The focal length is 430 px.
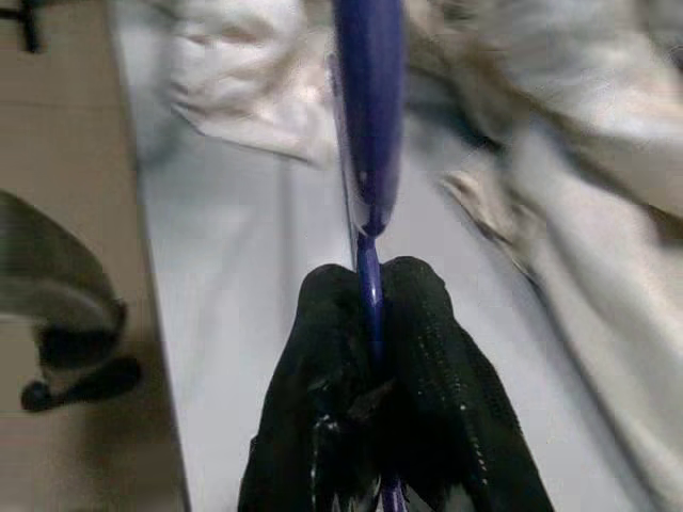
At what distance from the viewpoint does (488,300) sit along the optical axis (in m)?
0.25

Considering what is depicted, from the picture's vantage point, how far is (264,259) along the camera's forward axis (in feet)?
0.69

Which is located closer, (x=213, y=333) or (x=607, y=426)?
(x=213, y=333)

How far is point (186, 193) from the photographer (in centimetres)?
21.4

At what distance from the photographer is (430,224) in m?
0.26

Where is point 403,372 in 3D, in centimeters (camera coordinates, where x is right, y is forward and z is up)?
(0.9, 6.4, -1.8)

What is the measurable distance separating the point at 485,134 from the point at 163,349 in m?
0.23

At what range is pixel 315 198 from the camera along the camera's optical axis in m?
0.24

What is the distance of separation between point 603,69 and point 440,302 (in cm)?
22.9

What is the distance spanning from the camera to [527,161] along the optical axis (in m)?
0.24

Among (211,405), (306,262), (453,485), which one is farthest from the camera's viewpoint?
(306,262)

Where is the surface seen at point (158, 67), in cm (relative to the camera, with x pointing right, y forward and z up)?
(-10.7, 25.2, 10.7)

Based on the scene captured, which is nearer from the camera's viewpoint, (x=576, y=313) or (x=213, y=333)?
(x=213, y=333)

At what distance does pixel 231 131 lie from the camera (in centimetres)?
22.9

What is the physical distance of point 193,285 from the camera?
0.19 m

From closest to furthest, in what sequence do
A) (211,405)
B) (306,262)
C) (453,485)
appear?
(453,485)
(211,405)
(306,262)

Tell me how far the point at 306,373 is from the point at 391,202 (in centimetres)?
3.0

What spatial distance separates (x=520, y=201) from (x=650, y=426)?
0.13m

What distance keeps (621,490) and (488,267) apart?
5.04 inches

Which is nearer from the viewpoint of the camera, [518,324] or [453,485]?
[453,485]

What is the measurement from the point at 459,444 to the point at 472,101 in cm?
26.1

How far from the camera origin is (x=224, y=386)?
0.17 meters

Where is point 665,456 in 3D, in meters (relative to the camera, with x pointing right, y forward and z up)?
(0.158, 0.212, -0.100)
